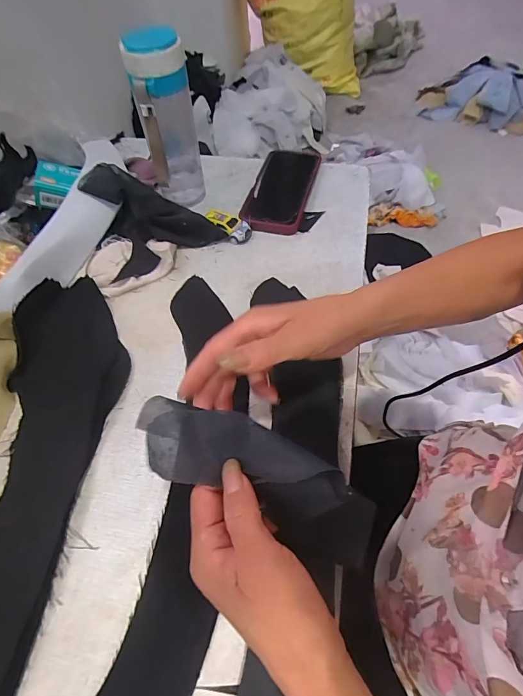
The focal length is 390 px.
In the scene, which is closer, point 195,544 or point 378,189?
point 195,544

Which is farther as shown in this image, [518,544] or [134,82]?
[134,82]

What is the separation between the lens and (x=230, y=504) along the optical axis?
0.677 ft

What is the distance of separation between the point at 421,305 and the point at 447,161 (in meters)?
1.15

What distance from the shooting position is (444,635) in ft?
0.94

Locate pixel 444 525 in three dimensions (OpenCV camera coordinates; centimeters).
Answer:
(14.7, 14.3, 31.7)

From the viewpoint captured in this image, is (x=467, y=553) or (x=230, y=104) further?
(x=230, y=104)

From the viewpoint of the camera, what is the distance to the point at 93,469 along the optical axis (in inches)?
13.22

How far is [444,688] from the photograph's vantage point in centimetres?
27.6

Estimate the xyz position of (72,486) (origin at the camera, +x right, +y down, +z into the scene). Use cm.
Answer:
(-16.1, 11.8, 32.6)

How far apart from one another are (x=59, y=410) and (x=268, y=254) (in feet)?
0.95

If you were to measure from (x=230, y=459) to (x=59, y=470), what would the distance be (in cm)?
19.0

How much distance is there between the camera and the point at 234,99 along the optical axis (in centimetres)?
117.9

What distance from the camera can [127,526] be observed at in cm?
31.0

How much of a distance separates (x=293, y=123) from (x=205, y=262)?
1.01 meters

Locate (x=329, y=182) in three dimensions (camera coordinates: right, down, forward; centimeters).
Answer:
(9.5, -23.4, 55.2)

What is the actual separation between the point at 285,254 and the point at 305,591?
0.37 meters

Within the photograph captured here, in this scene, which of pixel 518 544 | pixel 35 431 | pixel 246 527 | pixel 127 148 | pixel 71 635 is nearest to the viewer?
pixel 246 527

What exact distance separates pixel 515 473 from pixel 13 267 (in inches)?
19.78

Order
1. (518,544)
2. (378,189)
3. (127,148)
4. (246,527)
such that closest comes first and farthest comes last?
(246,527)
(518,544)
(127,148)
(378,189)

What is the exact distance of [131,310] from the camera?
0.44 metres

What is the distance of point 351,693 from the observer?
0.17m

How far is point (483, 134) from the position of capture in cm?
135.1
